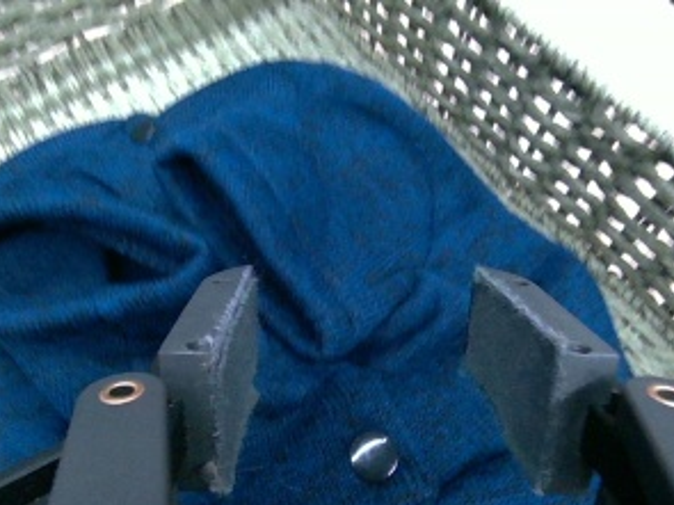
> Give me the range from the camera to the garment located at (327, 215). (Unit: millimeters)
Looks like 168 millimeters.
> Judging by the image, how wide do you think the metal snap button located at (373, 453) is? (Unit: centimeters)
Around 1.2 centimeters across.
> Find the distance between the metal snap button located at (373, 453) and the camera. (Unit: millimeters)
Around 122 millimeters.
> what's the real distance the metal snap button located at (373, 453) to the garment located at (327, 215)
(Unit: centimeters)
Best guess: 7.9 centimeters.
